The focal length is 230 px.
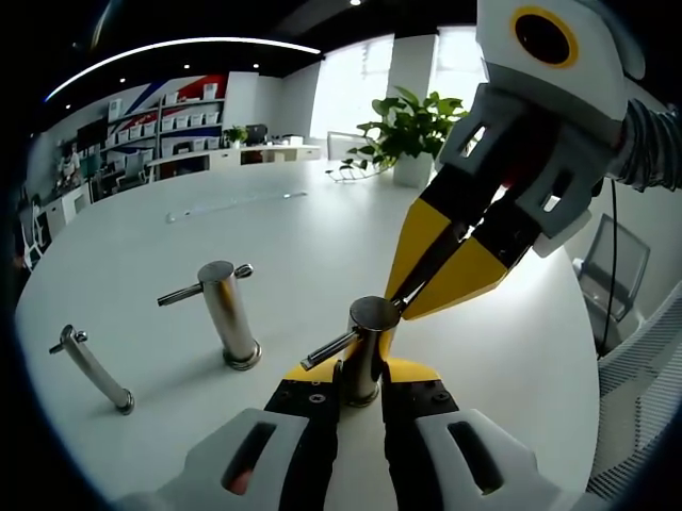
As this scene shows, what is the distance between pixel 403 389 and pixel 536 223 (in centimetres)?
8.3

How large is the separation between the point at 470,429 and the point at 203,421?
0.126 metres

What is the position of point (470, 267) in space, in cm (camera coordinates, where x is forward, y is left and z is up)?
(8.0, -4.4, -0.3)

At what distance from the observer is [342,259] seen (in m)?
0.247

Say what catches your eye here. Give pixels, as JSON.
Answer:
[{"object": "thin cotter pin", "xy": [328, 348]}]

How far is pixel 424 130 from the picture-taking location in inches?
23.74

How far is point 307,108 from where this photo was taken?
371.9 cm

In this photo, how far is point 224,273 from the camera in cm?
9.2

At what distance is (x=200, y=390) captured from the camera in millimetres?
93

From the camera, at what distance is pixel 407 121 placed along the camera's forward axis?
61.5 centimetres

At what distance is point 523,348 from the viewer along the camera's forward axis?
0.492ft

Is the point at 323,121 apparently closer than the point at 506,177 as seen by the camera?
No

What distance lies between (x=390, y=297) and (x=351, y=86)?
399.7 centimetres

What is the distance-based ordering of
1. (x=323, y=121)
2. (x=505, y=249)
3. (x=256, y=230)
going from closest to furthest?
(x=505, y=249) → (x=256, y=230) → (x=323, y=121)

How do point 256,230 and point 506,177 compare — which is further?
point 256,230

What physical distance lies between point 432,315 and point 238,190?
1.622ft

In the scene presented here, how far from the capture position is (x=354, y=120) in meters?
3.080

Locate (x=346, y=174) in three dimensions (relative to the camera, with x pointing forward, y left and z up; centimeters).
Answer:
(75.5, 3.2, 30.4)
